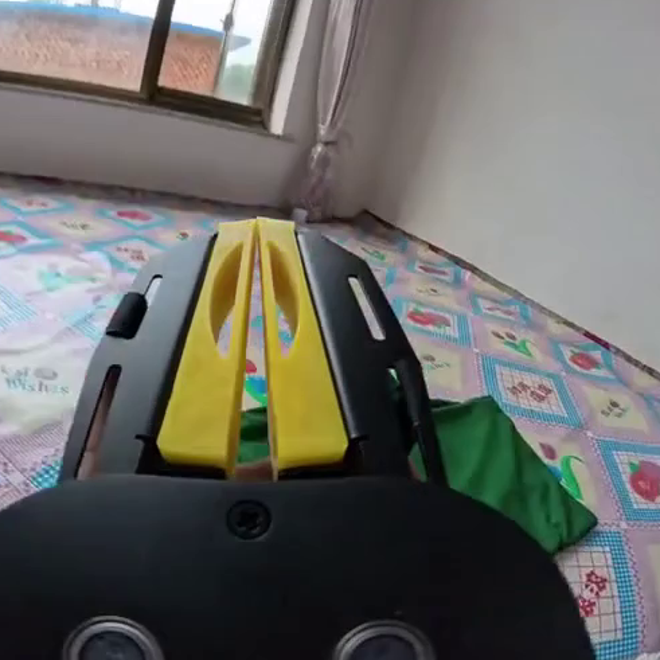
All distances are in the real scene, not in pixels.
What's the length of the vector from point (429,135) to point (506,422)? 1.73 m
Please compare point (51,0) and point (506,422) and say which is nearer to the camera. point (506,422)
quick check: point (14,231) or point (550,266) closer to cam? point (14,231)
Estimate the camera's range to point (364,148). 2.18 m
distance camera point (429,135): 1.97 m
